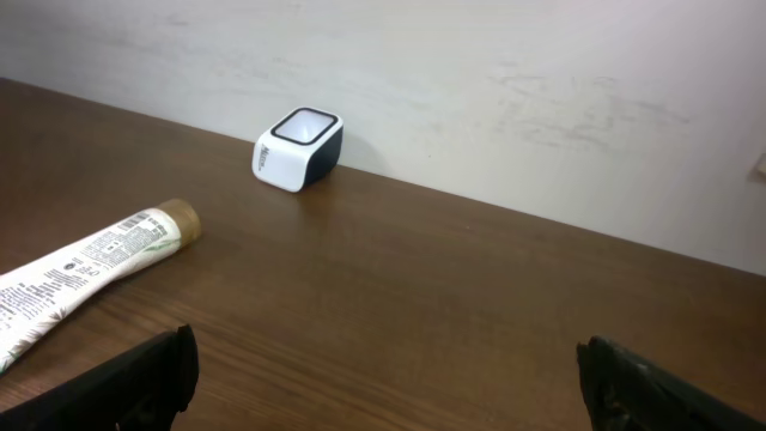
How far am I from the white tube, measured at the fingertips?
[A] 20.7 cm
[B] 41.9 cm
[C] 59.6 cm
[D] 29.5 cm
D
